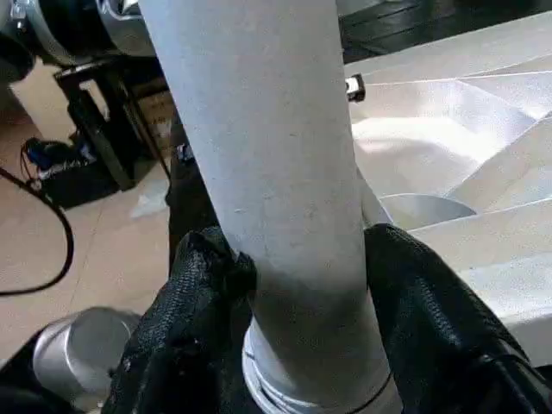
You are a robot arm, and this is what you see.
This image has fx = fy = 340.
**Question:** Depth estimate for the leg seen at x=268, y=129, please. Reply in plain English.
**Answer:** I'd estimate 5.7 cm.

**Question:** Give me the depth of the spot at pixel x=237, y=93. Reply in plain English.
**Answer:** I'd estimate 5.5 cm.

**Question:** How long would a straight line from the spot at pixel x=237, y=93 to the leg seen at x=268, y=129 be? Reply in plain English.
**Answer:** The distance is about 0.8 cm.

